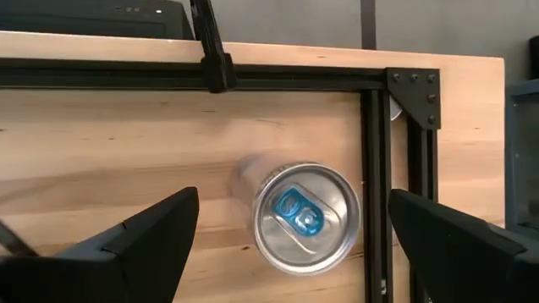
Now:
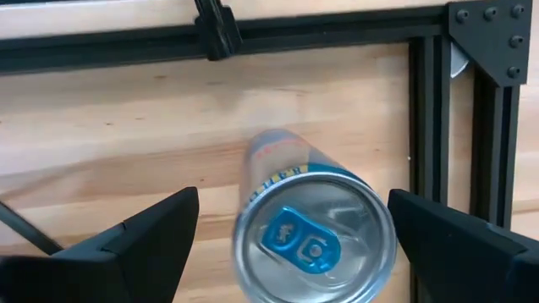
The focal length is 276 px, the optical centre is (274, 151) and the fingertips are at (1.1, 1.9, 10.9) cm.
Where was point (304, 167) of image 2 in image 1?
[303, 161]
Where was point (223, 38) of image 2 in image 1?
[225, 76]
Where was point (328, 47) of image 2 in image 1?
[301, 91]
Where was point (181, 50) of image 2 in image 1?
[186, 82]
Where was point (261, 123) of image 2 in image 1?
[246, 148]
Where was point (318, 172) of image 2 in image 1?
[313, 164]
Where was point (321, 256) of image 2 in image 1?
[311, 223]
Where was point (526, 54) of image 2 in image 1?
[439, 108]
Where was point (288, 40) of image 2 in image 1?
[273, 82]
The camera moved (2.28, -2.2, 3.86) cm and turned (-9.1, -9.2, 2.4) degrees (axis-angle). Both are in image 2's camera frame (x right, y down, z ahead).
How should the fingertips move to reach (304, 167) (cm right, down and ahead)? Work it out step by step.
Same point in image 1: (303, 161)
Lens distortion: small
Corrected for the turn = (303, 161) rotated by (9.1, 9.2, -2.4) degrees = (349, 114)
Disparity in y = 114 - 167 = -53 px
Pixels from centre = 114 - 151 = -37 px
Depth = (focal length × move down - pixels from centre × move ahead) / disparity = (276 × (-2.2) - (-37) × 3.86) / (-53) = (-607.2 - (-142.82)) / (-53) = -464.38 / (-53) = 8.8 cm
Right of the camera = (x - centre x) × depth / focal length = (304 - 274) × 8.8 / 276 = 1.0 cm
Down from the camera = (y - centre y) × depth / focal length = (167 - 151) × 8.8 / 276 = 0.5 cm
From the fingertips = (right, down, depth) - fingertips = (1.0, 0.5, 8.8) - (1.1, 1.9, 10.9) = (-0.1, -1.4, -2.1) cm
Would the fingertips close on that exact spot? no
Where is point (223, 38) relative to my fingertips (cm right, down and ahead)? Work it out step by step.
Same point in image 1: (225, 76)
Lens distortion: small
Corrected for the turn = (225, 76) rotated by (9.1, 9.2, -2.4) degrees = (264, 29)
Disparity in x = 264 - 223 = 41 px
Pixels from centre = 264 - 274 = -10 px
Depth = (focal length × move right - pixels from centre × move ahead) / disparity = (276 × 2.28 - (-10) × 3.86) / 41 = (629.28 - (-38.6)) / 41 = 667.88 / 41 = 16.3 cm
Right of the camera = (x - centre x) × depth / focal length = (223 - 274) × 16.3 / 276 = -3.0 cm
Down from the camera = (y - centre y) × depth / focal length = (38 - 151) × 16.3 / 276 = -6.7 cm
From the fingertips = (right, down, depth) - fingertips = (-3.0, -6.7, 16.3) - (1.1, 1.9, 10.9) = (-4.1, -8.6, 5.4) cm
Would the fingertips close on that exact spot? no
